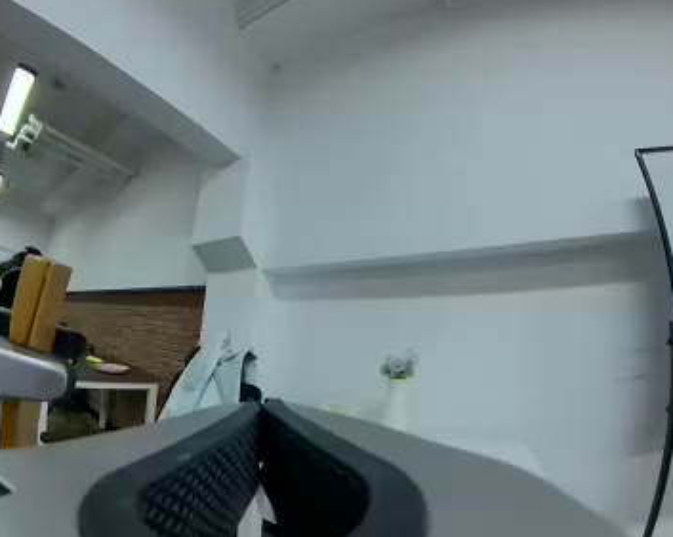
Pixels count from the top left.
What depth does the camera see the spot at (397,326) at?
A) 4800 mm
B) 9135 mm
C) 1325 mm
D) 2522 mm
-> C) 1325 mm
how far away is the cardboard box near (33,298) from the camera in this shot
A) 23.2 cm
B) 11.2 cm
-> B) 11.2 cm
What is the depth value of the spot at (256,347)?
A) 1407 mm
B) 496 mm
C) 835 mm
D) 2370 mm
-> A) 1407 mm
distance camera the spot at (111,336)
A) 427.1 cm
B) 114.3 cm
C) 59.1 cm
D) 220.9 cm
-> D) 220.9 cm
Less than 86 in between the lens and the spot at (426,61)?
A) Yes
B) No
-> A) Yes
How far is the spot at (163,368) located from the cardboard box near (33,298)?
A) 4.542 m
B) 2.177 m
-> B) 2.177 m
